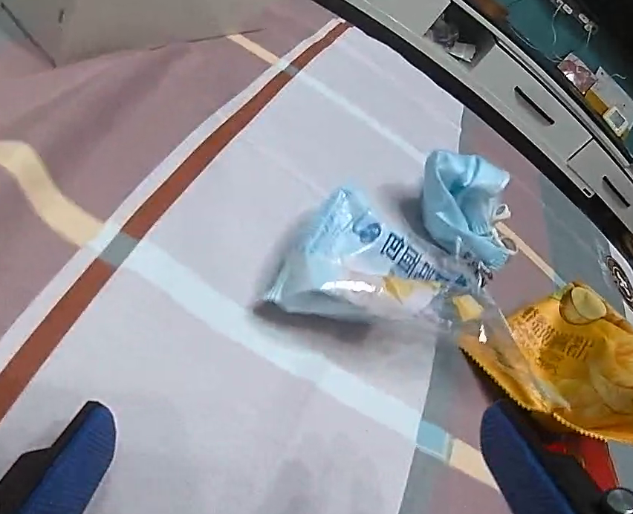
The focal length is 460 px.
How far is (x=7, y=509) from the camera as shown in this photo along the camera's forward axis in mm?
59

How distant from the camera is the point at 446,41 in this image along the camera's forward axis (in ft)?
5.445

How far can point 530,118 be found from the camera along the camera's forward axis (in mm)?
1730

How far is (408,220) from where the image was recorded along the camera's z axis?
0.929ft

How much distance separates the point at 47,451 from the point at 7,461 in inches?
1.91

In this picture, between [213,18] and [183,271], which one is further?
[213,18]

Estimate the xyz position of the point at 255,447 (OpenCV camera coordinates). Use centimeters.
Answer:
(-2.1, 6.8, 15.2)

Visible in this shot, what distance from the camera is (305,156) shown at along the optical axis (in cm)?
26.3

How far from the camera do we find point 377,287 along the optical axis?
0.174 meters

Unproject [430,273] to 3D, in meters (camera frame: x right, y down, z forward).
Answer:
(0.056, 0.008, 0.219)

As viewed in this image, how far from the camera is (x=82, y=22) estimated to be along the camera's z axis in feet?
0.605

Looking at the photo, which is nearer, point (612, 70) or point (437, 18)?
point (437, 18)

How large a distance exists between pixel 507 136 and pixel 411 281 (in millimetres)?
1939

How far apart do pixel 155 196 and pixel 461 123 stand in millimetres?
349

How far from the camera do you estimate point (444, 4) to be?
4.934 ft

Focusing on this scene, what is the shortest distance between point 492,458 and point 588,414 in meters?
0.143

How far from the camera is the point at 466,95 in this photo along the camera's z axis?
176.7 centimetres

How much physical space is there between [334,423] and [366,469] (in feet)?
0.077

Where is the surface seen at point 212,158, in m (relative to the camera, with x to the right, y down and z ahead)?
(-0.052, -0.050, 0.221)

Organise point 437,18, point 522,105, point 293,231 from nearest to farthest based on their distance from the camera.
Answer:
1. point 293,231
2. point 437,18
3. point 522,105

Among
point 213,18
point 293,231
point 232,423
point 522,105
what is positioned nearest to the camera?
point 232,423

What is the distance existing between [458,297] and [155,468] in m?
0.137

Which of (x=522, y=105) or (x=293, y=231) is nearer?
(x=293, y=231)
